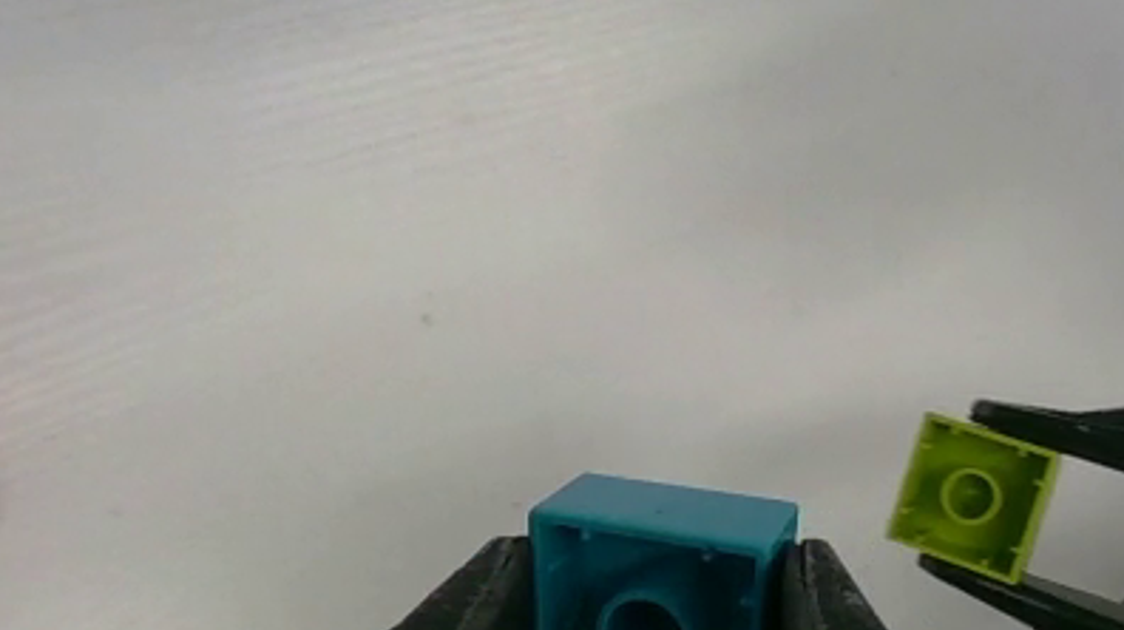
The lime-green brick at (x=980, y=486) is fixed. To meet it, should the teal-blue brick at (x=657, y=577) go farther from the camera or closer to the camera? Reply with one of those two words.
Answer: Farther
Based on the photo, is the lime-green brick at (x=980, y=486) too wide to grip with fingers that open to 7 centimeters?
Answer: No
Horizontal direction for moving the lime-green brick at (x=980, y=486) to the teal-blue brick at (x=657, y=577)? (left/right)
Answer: Left
